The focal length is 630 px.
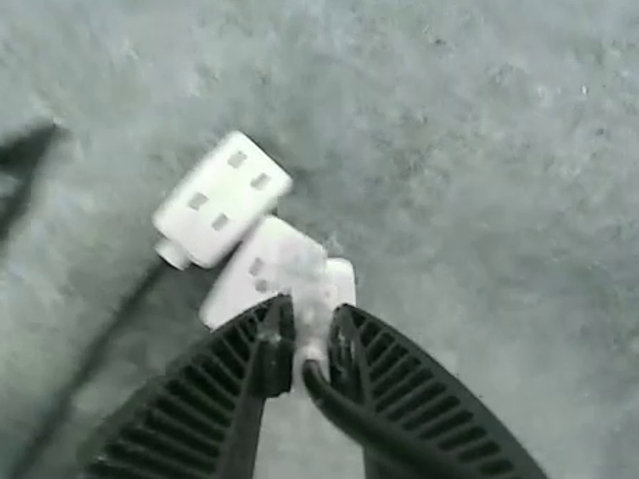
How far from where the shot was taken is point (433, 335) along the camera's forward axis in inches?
10.49

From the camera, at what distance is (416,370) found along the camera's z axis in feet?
0.367

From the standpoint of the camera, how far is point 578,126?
0.256 meters

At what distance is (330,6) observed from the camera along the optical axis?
0.256m

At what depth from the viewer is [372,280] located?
26.6 centimetres

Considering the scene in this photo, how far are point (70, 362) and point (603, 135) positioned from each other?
23.8 cm

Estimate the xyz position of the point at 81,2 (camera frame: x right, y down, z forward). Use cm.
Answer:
(-9.6, -9.6, 26.1)

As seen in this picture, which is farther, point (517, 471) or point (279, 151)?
point (279, 151)

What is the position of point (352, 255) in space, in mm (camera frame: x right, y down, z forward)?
(14, 7, 264)

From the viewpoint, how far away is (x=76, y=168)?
265mm

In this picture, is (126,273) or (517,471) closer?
(517,471)

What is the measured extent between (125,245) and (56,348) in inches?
1.96

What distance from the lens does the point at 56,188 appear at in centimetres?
26.5

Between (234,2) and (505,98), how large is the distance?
0.118 metres

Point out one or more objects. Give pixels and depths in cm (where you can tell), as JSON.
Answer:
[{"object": "white plug", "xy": [296, 283]}, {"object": "socket", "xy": [220, 198], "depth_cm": 24.6}]

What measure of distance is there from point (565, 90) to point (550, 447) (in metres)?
0.151

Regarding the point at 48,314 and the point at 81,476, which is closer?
the point at 81,476

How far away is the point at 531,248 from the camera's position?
26.2 cm
